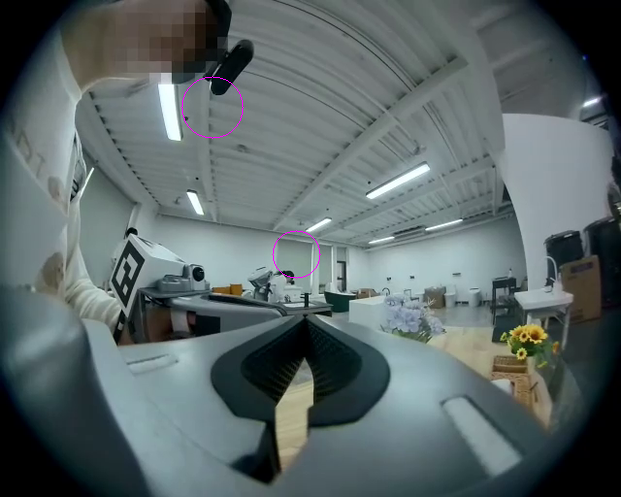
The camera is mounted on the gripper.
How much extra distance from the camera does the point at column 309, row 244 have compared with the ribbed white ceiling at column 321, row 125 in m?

3.83 m

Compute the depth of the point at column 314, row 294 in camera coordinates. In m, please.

5.15 m

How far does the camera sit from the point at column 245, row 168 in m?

2.28 m

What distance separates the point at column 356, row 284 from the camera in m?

5.70 m

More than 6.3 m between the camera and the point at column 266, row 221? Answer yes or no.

No

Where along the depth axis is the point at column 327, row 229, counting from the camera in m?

5.14 m

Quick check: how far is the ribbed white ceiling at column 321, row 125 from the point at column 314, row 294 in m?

4.89 m

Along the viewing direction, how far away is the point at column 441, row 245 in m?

4.00 m

